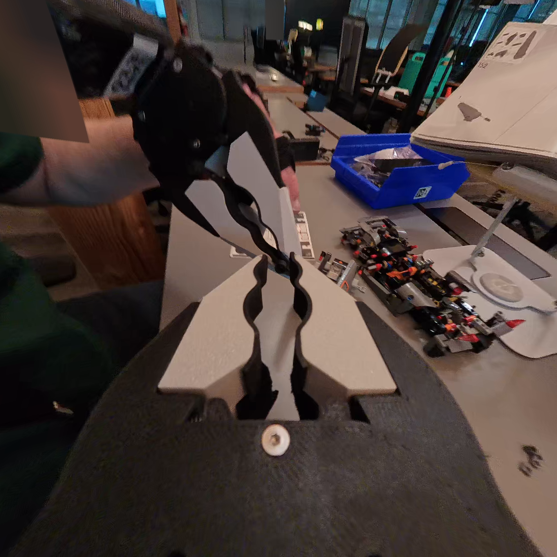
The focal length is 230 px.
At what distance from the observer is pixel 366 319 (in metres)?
0.086

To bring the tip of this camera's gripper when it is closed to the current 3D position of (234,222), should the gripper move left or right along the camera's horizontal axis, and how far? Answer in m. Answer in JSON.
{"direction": "left", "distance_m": 0.032}

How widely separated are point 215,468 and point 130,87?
0.625 feet

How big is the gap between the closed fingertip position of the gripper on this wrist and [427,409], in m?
0.111

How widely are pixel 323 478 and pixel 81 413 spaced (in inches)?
9.80

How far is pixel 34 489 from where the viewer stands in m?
0.159

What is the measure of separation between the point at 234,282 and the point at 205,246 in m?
0.337

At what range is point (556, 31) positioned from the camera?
0.322 metres

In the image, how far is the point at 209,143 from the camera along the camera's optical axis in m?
0.154

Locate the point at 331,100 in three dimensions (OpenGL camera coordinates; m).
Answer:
(0.371, 1.249, -1.637)

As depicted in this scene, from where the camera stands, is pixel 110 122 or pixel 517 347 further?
pixel 517 347

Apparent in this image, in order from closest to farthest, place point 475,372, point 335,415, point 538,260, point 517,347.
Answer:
point 335,415
point 475,372
point 517,347
point 538,260

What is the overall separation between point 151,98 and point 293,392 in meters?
0.284

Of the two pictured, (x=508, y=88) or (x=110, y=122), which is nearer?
(x=110, y=122)

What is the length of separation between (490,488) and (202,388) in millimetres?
66

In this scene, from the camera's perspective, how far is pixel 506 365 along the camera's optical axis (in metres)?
0.307

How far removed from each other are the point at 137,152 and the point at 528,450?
0.505 m

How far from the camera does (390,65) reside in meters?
2.428

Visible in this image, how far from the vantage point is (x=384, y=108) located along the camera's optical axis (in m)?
2.437

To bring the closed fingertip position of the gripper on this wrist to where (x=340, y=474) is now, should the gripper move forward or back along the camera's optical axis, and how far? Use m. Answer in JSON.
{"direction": "back", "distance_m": 0.108}

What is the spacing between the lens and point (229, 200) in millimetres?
169

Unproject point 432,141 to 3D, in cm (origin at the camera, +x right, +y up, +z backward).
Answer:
(25.0, 22.3, -38.0)

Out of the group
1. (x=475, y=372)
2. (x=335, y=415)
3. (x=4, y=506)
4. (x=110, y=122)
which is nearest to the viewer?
(x=335, y=415)

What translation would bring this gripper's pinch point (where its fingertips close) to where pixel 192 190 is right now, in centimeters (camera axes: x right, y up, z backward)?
(-6.2, 4.9, -1.6)

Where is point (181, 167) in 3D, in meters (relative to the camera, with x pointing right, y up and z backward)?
(-0.068, 0.078, -0.164)

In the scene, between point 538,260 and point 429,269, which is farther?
point 538,260

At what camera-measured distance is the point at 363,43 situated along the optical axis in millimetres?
1239
